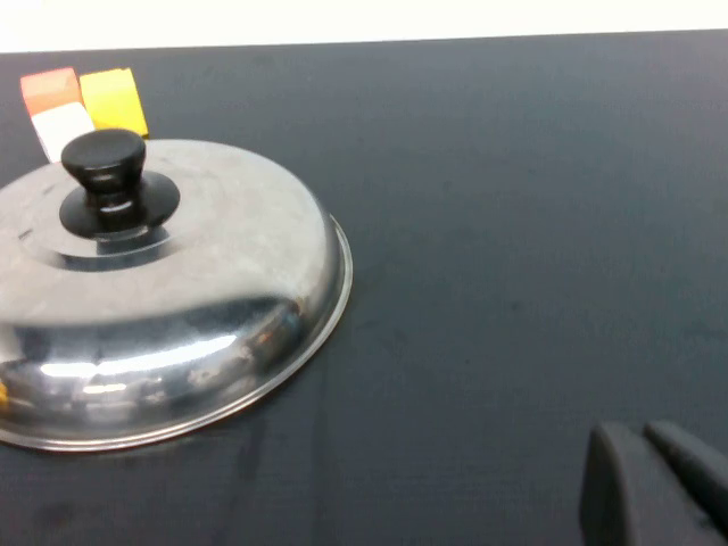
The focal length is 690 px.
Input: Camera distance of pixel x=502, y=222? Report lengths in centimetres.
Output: 42.0 centimetres
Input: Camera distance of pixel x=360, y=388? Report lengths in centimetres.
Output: 32.4 centimetres
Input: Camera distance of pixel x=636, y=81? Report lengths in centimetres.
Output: 55.9 centimetres
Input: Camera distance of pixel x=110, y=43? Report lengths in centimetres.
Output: 62.7 centimetres
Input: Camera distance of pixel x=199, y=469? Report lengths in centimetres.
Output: 29.2 centimetres
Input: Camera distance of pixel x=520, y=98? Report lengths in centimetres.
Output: 53.9 centimetres
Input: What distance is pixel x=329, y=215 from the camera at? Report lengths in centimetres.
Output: 40.2 centimetres
